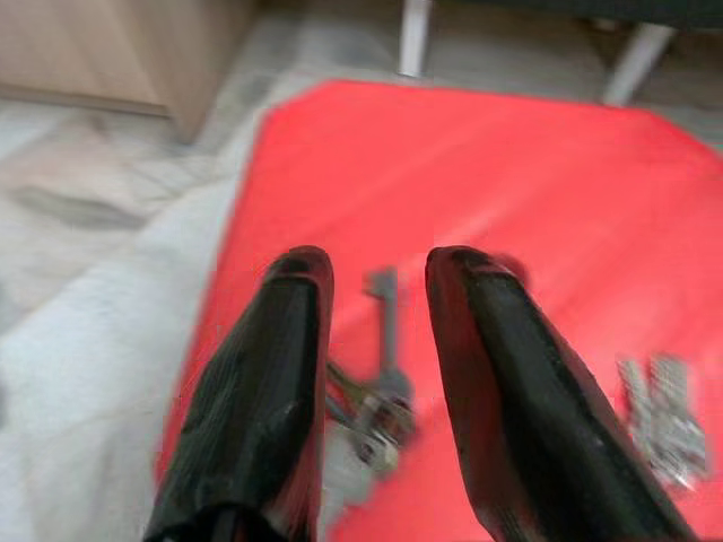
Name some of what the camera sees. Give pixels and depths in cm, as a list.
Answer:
- keys (377,388): 17.0 cm

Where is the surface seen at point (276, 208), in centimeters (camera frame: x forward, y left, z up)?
(22.4, 4.1, 2.8)

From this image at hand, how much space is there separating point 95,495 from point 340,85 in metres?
0.562

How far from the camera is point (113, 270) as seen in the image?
70.2cm

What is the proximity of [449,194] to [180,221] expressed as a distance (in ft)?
2.038

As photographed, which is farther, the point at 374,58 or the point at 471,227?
the point at 374,58

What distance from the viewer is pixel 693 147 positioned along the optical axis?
245 mm

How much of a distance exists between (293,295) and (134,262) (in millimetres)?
723

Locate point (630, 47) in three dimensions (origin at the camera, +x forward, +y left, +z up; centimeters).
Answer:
(76.6, -46.2, 37.0)

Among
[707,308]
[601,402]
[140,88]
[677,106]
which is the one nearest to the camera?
[601,402]

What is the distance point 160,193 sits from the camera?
775 mm

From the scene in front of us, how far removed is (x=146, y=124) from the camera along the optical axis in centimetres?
84.6

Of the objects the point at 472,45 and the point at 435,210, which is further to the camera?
the point at 472,45

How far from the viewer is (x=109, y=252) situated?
0.721 metres

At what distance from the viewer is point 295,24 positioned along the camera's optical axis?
3.207 ft

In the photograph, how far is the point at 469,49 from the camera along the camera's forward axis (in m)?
0.919

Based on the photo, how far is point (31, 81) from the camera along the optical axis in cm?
76.7

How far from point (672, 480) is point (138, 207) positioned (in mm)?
791
